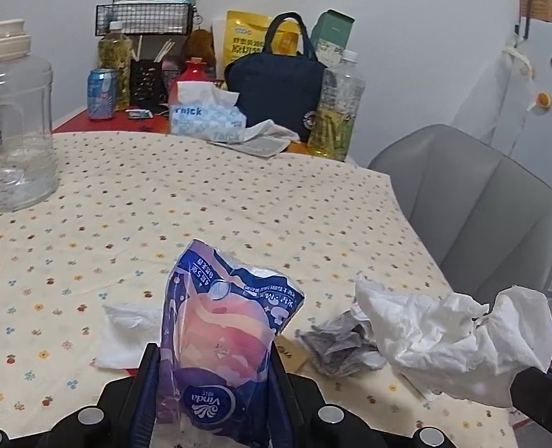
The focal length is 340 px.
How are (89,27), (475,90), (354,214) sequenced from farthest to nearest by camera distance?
(475,90) > (89,27) > (354,214)

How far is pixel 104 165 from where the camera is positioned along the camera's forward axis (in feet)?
1.513

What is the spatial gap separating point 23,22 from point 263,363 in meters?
0.426

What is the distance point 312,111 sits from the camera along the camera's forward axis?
72.8cm

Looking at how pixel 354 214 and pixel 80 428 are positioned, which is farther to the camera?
pixel 354 214

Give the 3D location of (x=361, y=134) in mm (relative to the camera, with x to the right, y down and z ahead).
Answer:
(302, -309, 1137)

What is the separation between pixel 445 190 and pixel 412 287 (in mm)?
426

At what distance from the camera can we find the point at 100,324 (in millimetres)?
226

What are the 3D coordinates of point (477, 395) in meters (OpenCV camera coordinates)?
(0.097, 0.072, 0.124)

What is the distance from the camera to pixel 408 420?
0.716ft

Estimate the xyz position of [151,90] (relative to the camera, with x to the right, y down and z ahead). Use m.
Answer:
(-0.309, -0.361, 0.816)

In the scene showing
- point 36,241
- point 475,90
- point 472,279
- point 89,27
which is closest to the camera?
point 36,241

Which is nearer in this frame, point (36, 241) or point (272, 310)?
point (272, 310)

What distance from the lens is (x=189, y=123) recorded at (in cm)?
59.1

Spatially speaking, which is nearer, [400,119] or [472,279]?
[472,279]

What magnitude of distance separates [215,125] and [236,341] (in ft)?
1.812

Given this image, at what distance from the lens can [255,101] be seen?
709mm

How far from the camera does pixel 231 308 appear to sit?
0.113m

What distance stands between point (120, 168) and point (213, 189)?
143 millimetres

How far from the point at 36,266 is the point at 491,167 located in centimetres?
82.8

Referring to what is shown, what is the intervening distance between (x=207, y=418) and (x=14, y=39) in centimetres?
40.2

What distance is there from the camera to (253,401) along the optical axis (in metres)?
0.100

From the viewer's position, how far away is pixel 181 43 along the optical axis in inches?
33.01
